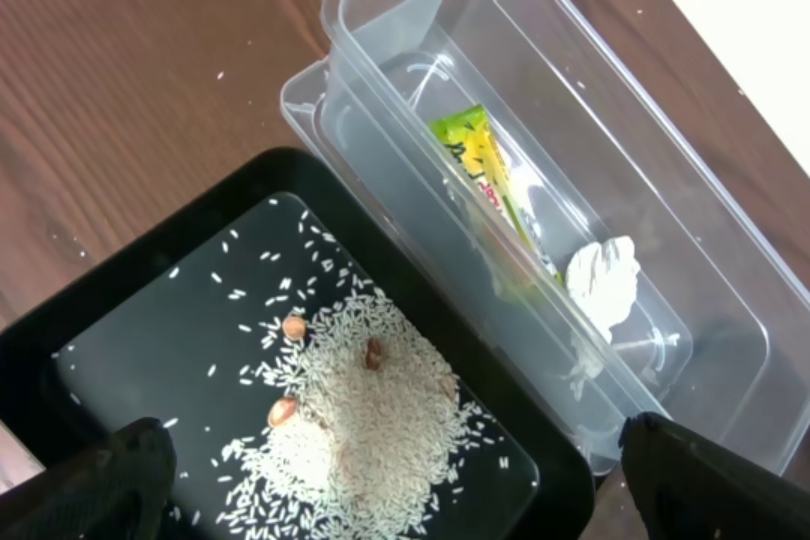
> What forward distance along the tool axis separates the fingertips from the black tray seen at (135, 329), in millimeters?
151 mm ahead.
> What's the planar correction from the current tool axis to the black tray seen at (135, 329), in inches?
You'd move 5.5 in left and 2.7 in down.
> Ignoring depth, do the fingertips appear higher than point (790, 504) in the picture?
Yes.
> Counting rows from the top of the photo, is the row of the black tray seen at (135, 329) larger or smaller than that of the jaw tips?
The row number is smaller for the black tray seen at (135, 329).
